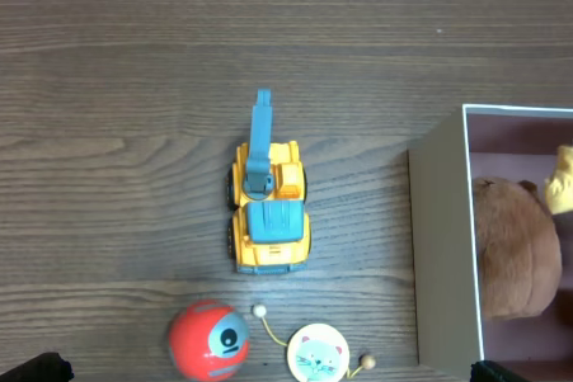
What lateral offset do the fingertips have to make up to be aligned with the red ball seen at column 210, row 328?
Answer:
left by 4.0 centimetres
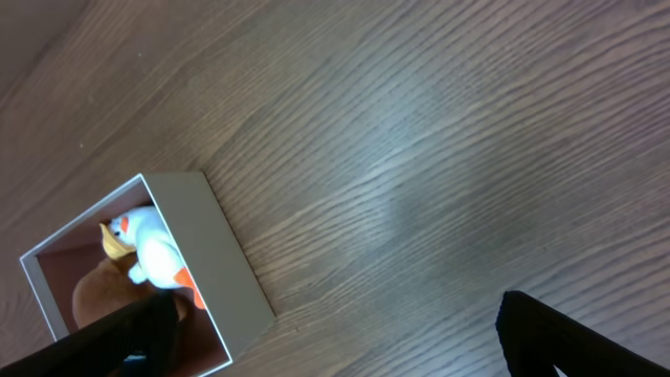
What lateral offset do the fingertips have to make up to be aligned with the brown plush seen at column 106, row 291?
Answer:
left by 24.4 centimetres
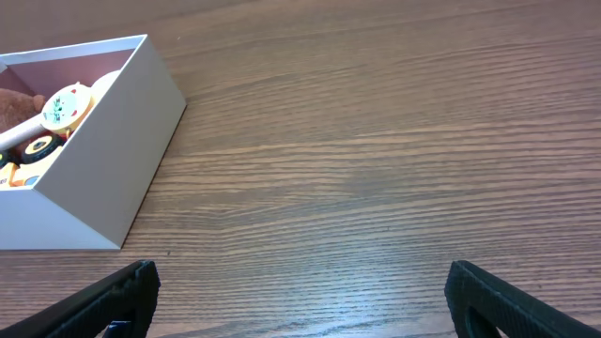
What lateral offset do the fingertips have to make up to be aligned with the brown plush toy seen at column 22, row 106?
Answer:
left by 28.3 centimetres
